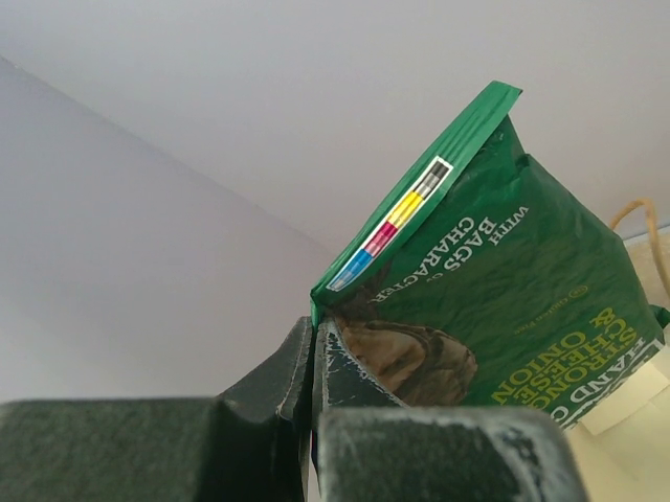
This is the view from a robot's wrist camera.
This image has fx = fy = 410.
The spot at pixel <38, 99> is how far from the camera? 39.8 centimeters
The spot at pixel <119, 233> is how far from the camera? 41.0 centimeters
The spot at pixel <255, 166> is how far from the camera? 49.5 centimeters
